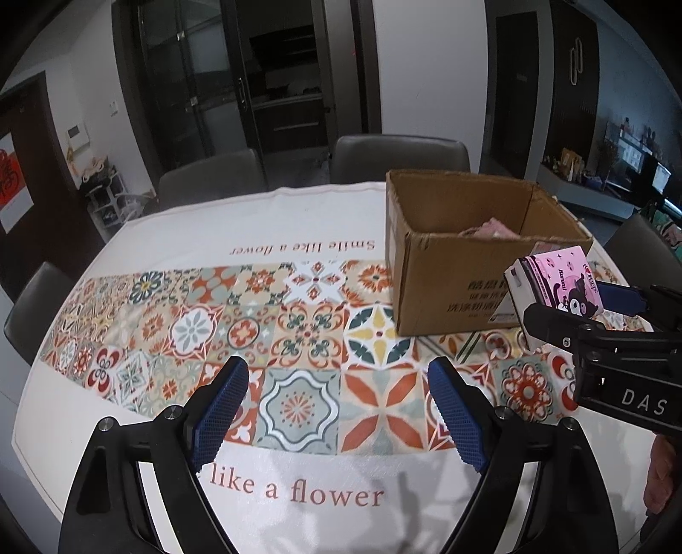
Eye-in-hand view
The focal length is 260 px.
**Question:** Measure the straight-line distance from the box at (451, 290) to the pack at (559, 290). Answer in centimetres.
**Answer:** 13.3 centimetres

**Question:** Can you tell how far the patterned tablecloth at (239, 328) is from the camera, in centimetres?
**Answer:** 34.8 centimetres

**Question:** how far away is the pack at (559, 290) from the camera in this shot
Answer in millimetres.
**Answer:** 114 millimetres

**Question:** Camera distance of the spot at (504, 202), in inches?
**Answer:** 12.3 inches

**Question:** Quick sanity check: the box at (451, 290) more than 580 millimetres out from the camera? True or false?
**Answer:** False

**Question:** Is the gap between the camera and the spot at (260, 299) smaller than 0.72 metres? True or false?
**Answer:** True

